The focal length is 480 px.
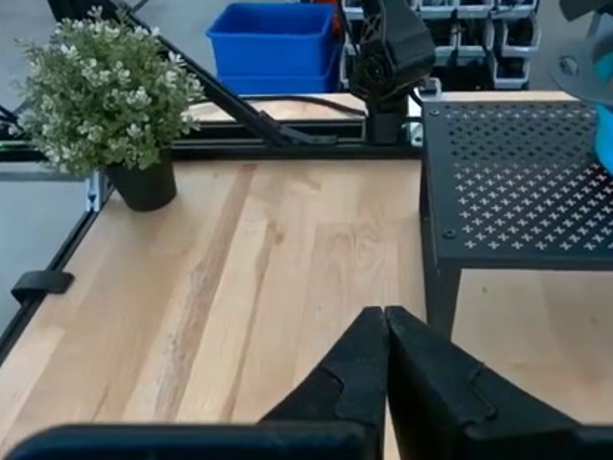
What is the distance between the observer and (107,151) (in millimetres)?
488

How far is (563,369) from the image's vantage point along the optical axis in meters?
0.39

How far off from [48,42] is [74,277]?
0.24 meters

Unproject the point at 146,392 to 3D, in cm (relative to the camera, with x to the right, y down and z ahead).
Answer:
(-13.9, 14.2, 42.0)

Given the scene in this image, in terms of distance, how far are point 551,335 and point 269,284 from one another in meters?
0.28

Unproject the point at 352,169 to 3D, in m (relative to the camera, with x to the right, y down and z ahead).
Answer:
(0.062, -0.080, 0.636)

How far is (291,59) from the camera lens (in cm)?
220.2

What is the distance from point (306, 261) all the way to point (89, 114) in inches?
10.33

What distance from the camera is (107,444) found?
0.04 m

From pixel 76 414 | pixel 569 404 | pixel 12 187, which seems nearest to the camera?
pixel 569 404

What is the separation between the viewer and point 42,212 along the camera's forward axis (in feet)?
6.77

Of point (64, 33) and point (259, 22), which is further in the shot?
point (259, 22)

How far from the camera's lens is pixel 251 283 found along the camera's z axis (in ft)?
1.65

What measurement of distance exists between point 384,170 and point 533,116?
0.22 meters

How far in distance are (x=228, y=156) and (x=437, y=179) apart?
0.37m

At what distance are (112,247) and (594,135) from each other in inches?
20.27

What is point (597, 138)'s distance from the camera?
361mm

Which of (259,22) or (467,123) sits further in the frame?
(259,22)

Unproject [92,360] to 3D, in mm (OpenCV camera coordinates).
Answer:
(-200, 122, 453)

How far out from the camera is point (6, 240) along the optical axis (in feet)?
6.42

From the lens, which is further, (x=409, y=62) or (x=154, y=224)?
(x=154, y=224)

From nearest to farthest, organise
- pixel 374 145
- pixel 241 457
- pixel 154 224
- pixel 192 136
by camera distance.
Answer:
pixel 241 457 → pixel 154 224 → pixel 374 145 → pixel 192 136

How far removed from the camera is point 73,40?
0.47 metres
